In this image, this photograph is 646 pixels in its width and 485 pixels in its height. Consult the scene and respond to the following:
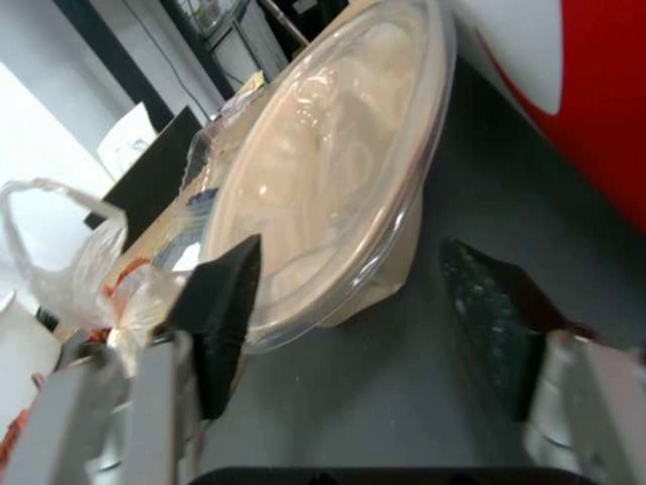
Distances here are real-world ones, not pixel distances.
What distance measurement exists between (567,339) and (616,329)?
58 millimetres

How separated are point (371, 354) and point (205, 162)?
1.327 ft

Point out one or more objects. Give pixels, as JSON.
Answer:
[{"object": "bowl", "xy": [323, 195]}]

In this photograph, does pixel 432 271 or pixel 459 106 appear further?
pixel 459 106

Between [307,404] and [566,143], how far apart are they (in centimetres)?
15.6

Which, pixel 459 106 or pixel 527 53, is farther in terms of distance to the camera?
pixel 459 106

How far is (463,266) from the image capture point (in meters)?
0.113

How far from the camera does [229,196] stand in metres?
0.204

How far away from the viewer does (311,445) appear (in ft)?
0.568

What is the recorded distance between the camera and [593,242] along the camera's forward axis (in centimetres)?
13.3

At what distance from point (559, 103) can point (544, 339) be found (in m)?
0.074

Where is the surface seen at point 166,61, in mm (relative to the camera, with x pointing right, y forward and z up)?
(-507, 1052, 440)

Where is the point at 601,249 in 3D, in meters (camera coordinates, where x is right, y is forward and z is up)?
(0.112, 0.130, -0.002)

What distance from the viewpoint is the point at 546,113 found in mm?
130

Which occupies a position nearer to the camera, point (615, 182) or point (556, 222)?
point (615, 182)

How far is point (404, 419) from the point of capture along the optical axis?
0.495ft

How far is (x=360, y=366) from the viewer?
0.180 meters

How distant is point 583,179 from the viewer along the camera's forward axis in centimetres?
15.1
